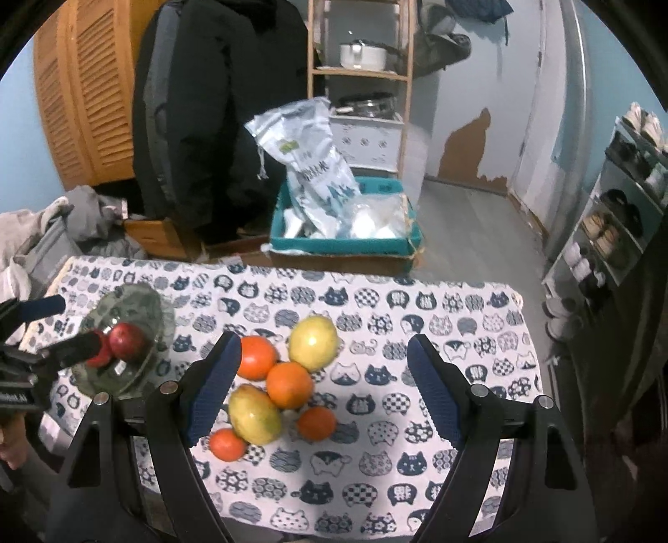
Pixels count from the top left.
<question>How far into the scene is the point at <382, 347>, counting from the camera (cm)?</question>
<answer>37.6cm</answer>
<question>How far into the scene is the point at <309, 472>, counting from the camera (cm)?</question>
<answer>24.0cm</answer>
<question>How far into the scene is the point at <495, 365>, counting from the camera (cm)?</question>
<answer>31.9cm</answer>
